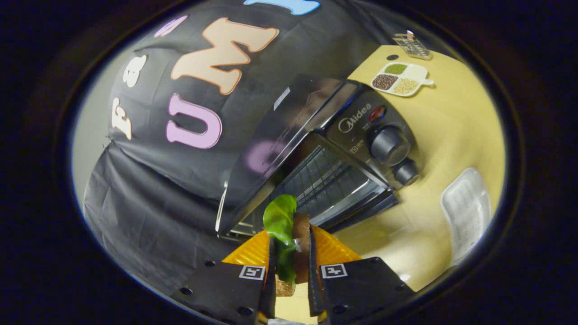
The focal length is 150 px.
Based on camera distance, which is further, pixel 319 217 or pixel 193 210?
pixel 193 210

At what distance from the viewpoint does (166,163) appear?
0.65m

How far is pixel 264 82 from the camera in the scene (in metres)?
0.46

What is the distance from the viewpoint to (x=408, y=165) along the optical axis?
135mm

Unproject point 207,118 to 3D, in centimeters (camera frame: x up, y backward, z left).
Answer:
(25.2, -54.1, 37.4)

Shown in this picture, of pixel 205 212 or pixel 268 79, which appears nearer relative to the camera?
pixel 268 79

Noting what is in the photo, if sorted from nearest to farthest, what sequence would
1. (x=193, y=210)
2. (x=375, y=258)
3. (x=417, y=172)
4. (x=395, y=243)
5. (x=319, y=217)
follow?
(x=375, y=258)
(x=417, y=172)
(x=395, y=243)
(x=319, y=217)
(x=193, y=210)

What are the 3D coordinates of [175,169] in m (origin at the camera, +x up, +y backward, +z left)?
(-0.004, -0.685, 0.696)

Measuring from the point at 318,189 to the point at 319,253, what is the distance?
9.97 inches

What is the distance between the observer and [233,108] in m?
0.53

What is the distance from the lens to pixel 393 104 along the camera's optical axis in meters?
0.25

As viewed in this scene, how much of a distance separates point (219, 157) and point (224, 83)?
44.8 cm

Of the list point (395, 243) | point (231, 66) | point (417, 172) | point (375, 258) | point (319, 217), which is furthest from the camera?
point (231, 66)

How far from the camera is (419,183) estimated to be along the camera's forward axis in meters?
0.17

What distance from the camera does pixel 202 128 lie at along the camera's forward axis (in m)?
0.58

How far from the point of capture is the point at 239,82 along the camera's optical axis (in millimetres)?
438

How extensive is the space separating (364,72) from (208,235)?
1.10 metres

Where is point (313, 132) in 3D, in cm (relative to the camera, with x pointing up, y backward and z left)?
(3.1, -10.7, -1.5)

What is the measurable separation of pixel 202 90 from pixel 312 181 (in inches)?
22.31

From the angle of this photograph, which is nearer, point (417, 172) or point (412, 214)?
point (417, 172)

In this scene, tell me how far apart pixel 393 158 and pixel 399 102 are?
0.787 ft

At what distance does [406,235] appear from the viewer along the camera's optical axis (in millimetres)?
157
